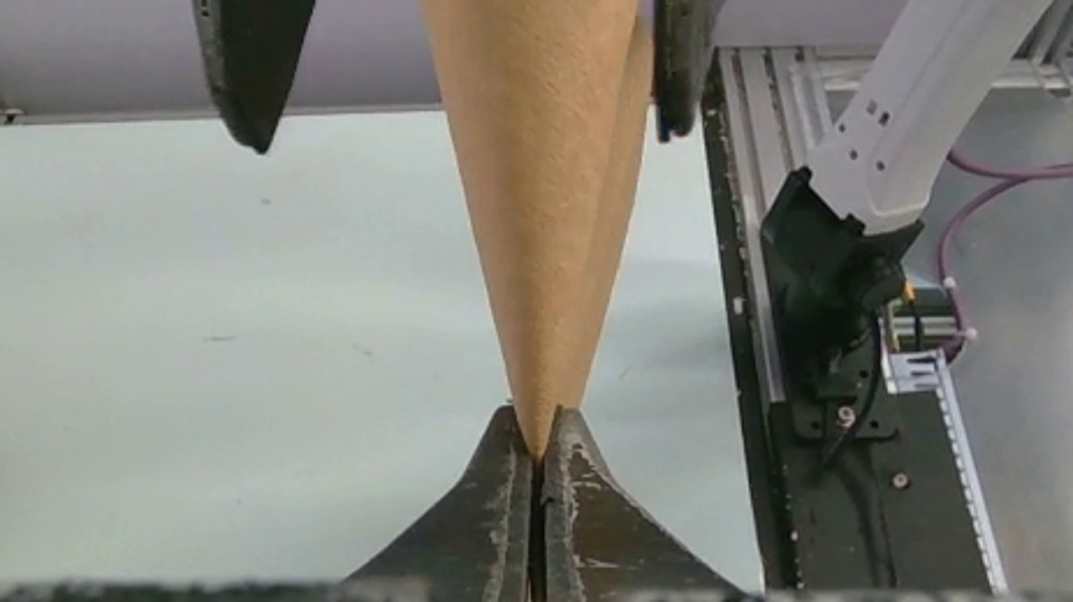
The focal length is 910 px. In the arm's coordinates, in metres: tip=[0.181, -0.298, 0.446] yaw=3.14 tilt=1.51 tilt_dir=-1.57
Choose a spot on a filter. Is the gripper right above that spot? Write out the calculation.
Filter: at (534, 59)
Where the gripper would land: (541, 426)
Gap right in the picture ≈ 0.004 m
Gap up in the picture ≈ 0.020 m
Picture right, in the arm's axes = (cos(yaw), sin(yaw)) = (cos(3.14), sin(3.14)) = (-1.000, 0.002)
Picture up, in the arm's axes = (-sin(yaw), cos(yaw)) = (-0.002, -1.000)
Move = gap right × picture right + gap up × picture up = 0.004 × (-1.000, 0.002) + 0.020 × (-0.002, -1.000) = (-0.004, -0.020) m
Target = tip + move = (0.181, -0.298) + (-0.004, -0.020) = (0.177, -0.318) m
Length of the move = √((-0.004)² + (-0.020)²) = 0.02040 m
Lined up (within 0.02 m)? 0.02040 ≥ 0.02, so no
